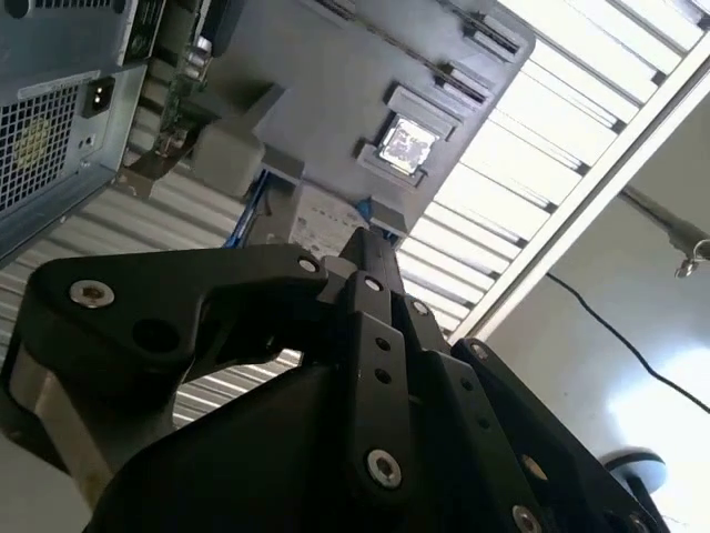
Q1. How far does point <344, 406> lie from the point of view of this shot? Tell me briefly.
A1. Along the camera's viewing axis, point <344, 406> is 72 mm out.

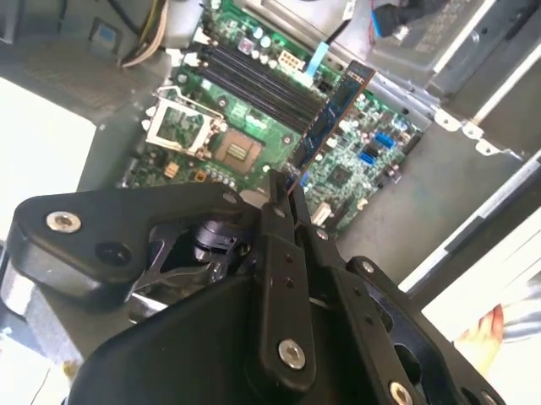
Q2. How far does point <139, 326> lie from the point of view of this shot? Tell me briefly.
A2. Along the camera's viewing axis, point <139, 326> is 62 mm out.

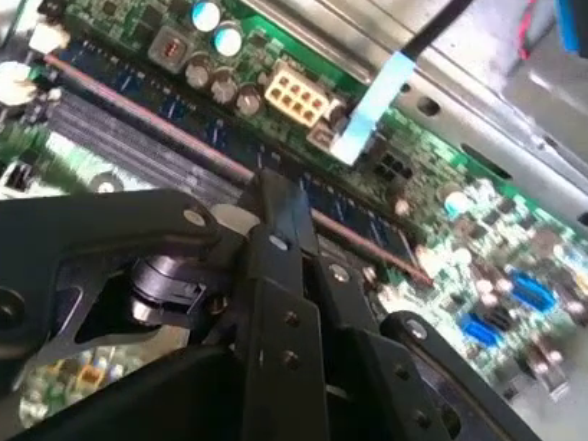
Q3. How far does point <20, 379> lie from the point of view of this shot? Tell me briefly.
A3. Along the camera's viewing axis, point <20, 379> is 68 mm out.

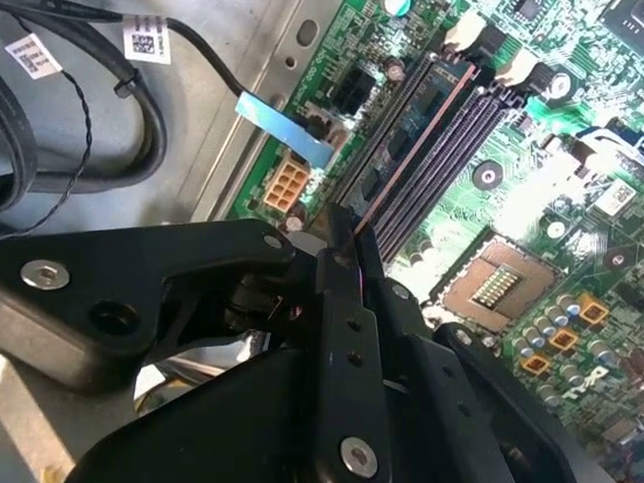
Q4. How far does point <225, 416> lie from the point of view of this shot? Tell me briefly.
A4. Along the camera's viewing axis, point <225, 416> is 69 mm out.

